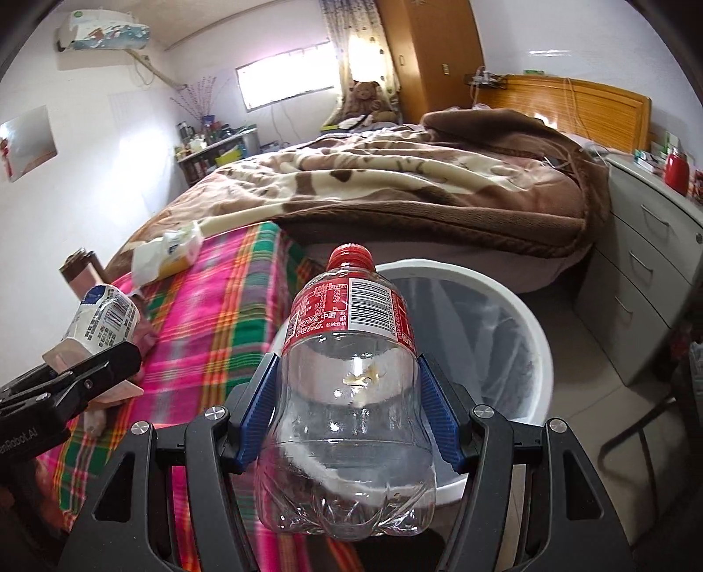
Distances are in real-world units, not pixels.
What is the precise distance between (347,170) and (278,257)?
1.353ft

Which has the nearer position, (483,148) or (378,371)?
(378,371)

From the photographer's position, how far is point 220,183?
3.885ft

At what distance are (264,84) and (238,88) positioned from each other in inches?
10.59

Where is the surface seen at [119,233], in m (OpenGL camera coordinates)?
(-1.489, 0.387, -1.305)

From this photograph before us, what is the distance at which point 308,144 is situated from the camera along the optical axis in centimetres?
148.2

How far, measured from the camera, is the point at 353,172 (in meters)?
0.682

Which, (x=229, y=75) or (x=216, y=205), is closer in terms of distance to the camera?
(x=216, y=205)

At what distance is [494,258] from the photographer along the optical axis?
513 mm

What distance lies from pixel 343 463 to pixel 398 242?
49.0cm

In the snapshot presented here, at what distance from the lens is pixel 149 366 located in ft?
0.839

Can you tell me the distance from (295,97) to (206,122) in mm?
935

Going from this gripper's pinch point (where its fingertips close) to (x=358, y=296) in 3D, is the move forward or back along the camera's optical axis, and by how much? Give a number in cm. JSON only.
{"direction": "back", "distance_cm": 2.0}

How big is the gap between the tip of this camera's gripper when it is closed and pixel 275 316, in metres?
0.186

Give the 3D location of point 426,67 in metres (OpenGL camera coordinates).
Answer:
(0.576, 1.581, -1.354)

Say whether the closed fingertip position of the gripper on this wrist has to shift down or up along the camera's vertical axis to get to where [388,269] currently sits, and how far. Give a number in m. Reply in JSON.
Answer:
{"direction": "up", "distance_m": 0.061}

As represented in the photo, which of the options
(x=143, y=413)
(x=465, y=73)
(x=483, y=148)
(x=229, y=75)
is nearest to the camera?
(x=143, y=413)

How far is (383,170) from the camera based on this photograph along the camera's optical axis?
70.3cm

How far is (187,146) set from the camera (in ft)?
6.564

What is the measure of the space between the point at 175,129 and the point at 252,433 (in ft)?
9.564

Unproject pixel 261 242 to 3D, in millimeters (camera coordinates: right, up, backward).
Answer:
(-137, 82, -426)

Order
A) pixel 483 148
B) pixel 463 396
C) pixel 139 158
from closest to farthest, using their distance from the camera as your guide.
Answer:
pixel 463 396 < pixel 483 148 < pixel 139 158

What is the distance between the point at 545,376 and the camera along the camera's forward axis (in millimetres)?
154

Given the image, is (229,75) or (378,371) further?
(229,75)

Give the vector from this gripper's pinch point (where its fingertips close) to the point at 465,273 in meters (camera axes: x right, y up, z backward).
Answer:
(0.125, 0.057, -0.133)

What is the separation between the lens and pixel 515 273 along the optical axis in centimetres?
53.6

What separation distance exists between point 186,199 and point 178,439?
4.048ft
